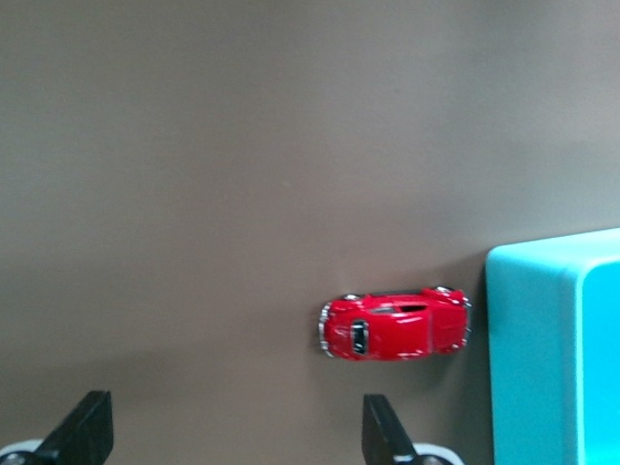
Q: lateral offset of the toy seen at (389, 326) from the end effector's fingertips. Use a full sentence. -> I need to move sideways to line up with the toy seen at (389, 326), and the move is 2.9 inches right.
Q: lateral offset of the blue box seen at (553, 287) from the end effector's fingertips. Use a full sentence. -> I need to move sideways to line up with the blue box seen at (553, 287), and the move is 5.4 inches right.
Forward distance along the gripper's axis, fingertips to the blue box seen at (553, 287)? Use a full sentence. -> The remaining forward travel before the fingers are even with the blue box seen at (553, 287) is 1.2 inches.
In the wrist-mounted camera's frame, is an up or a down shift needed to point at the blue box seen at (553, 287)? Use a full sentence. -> In this camera frame, the fingers aim at the blue box seen at (553, 287) once they move up.
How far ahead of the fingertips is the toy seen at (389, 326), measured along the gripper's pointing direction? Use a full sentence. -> In the gripper's forward direction, the gap from the tips to the toy seen at (389, 326) measures 2.4 inches.
